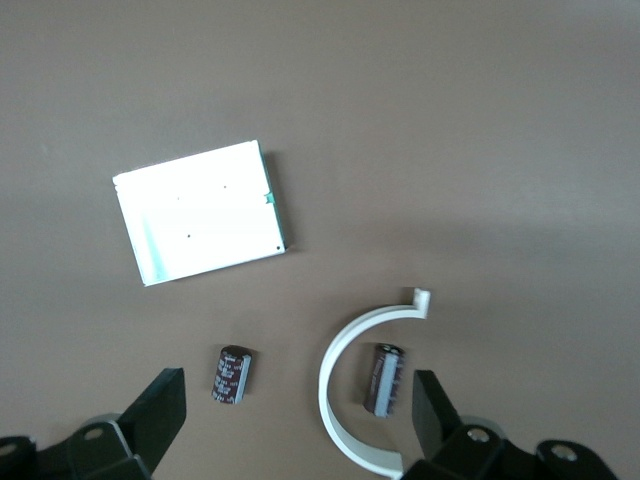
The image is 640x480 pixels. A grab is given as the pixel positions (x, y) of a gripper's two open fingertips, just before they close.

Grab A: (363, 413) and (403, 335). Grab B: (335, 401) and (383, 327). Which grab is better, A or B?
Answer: A

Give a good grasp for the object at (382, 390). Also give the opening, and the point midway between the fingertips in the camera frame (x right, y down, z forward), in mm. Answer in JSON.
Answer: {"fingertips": [[357, 370], [406, 379]], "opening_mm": 48, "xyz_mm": [58, 128, 379]}

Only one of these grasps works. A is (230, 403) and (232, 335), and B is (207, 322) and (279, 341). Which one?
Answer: A

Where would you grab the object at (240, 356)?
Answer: [[210, 364], [259, 375]]

